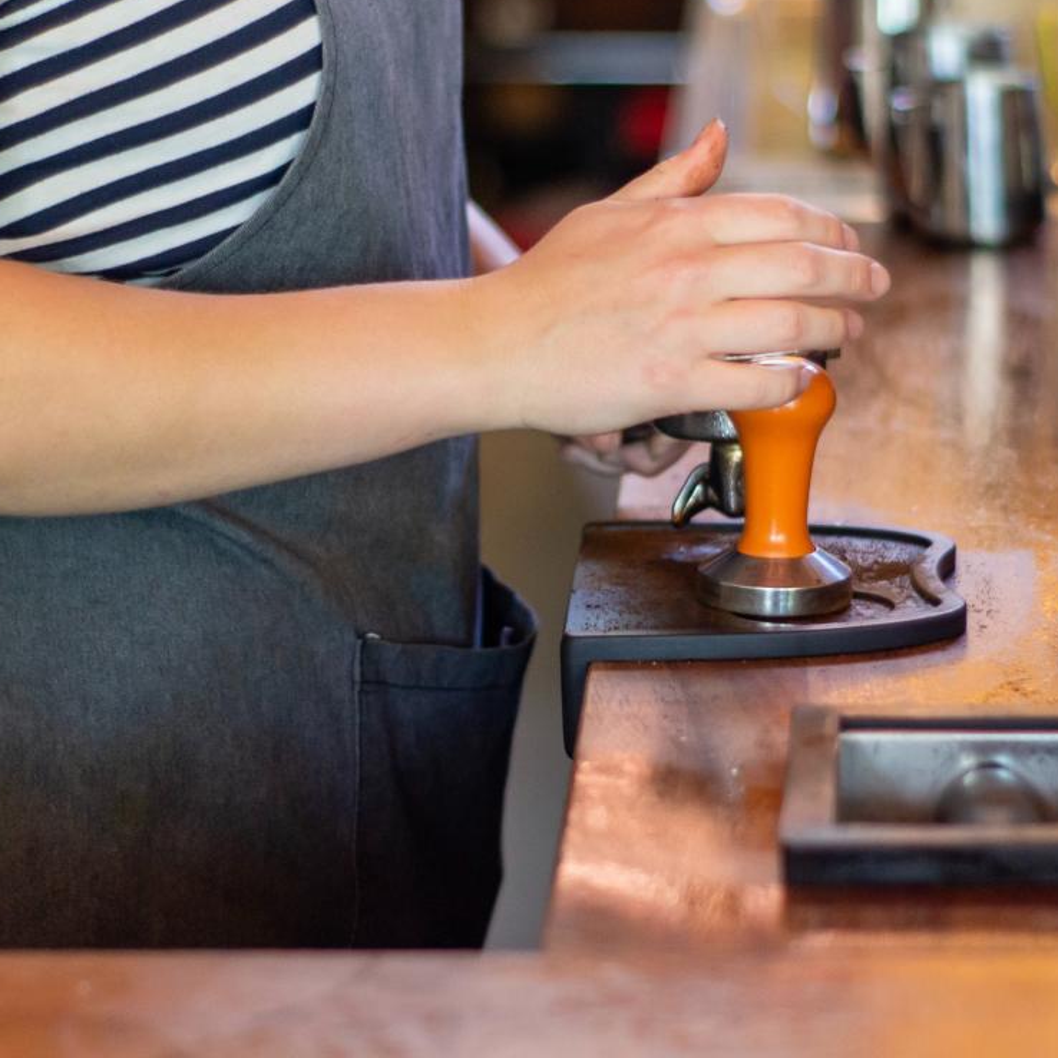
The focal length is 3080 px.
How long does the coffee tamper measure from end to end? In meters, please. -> around 0.095 m
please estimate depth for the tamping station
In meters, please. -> around 1.139 m
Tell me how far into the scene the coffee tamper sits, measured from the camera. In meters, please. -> around 1.136 m
